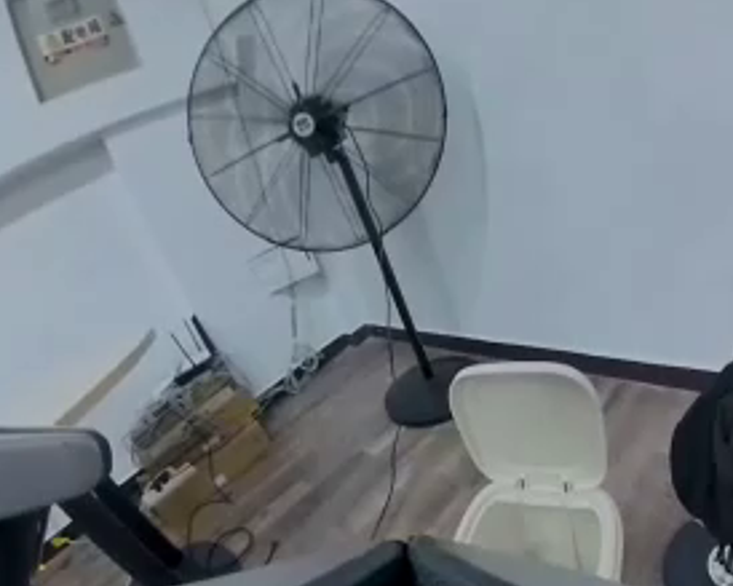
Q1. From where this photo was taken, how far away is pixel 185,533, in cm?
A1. about 138.5 cm

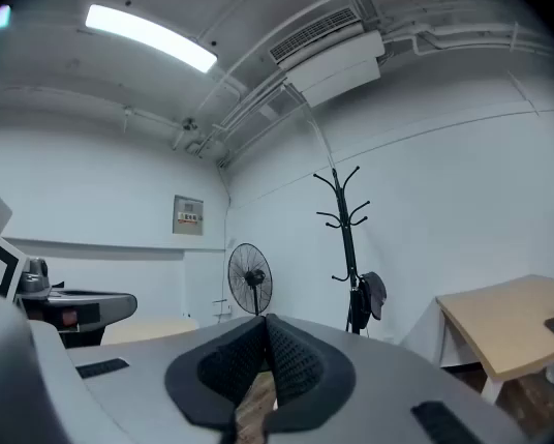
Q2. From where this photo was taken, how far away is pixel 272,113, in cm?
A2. about 226.0 cm

